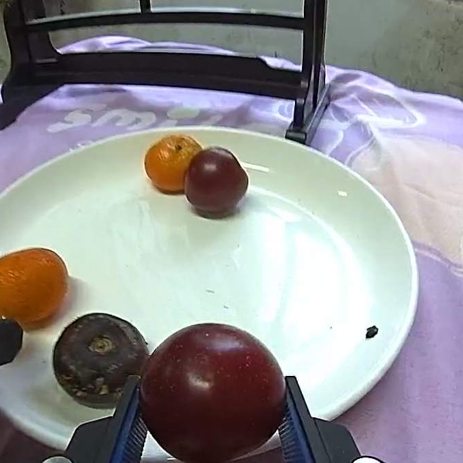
Q: To line the passion fruit at (99, 351) up vertically with the dark tomato at (212, 394) in the picture, must the passion fruit at (99, 351) slide to the right?
A. no
B. yes
A: B
Q: Of the statements the dark tomato at (212, 394) is nearer or the passion fruit at (99, 351) is nearer, regarding closeness to the lens, which one is an error?
A. the passion fruit is nearer
B. the dark tomato is nearer
A: A
Q: If the camera's far clipping plane were pulled steadily inward, which of the dark tomato at (212, 394) or the passion fruit at (99, 351) would get clipped first?
A. the passion fruit
B. the dark tomato
A: A
Q: If someone pokes the left side of the passion fruit at (99, 351) from the camera's perspective, does it slide closer or farther with respect to the dark tomato at (212, 394)?
A. farther
B. closer
A: B
Q: To make the centring error on the white plate at (312, 261) worse, should the camera be rotated left or right?
A. right
B. left
A: B
